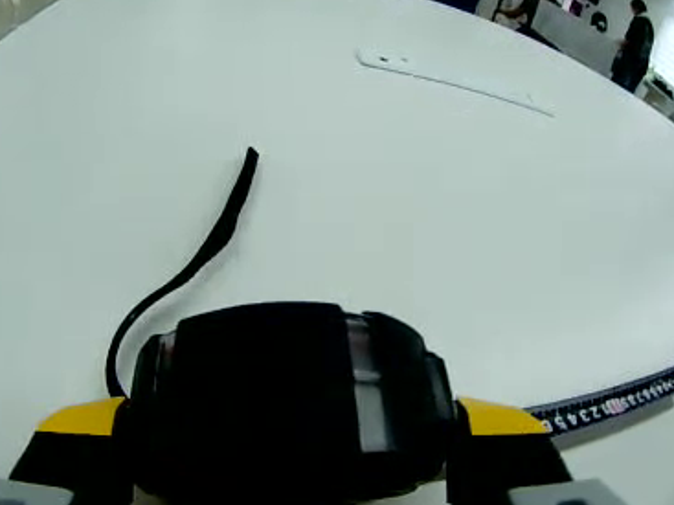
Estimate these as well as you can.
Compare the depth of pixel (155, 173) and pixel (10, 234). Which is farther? pixel (155, 173)
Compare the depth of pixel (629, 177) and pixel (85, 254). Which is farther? pixel (629, 177)
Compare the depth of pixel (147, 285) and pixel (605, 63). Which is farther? pixel (605, 63)
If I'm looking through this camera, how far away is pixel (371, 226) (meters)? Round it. 0.22 meters
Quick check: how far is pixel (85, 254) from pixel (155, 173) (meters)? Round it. 0.07 meters
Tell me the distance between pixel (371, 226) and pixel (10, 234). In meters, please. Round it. 0.20 meters
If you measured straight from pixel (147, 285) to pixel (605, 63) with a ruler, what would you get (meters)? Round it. 2.31 meters
